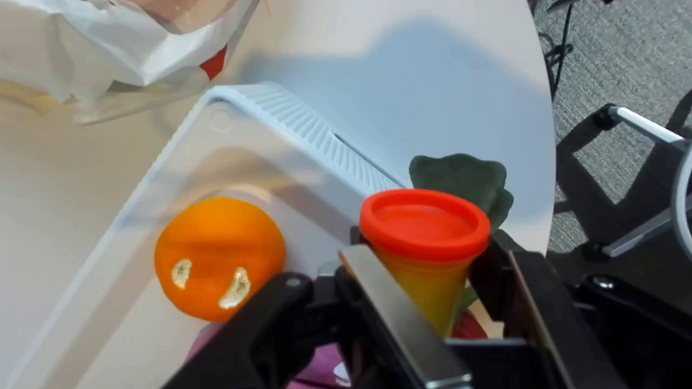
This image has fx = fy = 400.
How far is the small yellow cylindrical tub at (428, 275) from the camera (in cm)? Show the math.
True size ≈ 4.1 cm
Edge pixels: (360, 230), (467, 274)
Apparent size = sqrt((467 - 360)^2 + (274 - 230)^2) = 116 px
Distance = focal length * true size / apparent size = 400 * 4.1 / 116 = 14.1 cm
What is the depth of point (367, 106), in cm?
40.5
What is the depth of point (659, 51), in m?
1.114
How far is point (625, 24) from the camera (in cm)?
109.6
